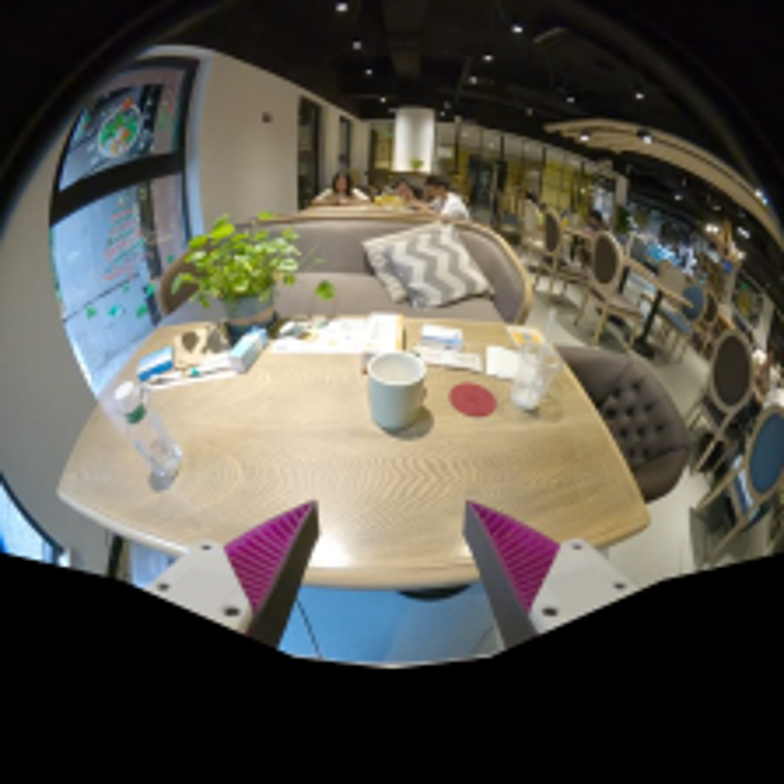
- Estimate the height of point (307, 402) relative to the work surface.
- 0 millimetres
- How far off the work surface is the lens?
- 373 millimetres
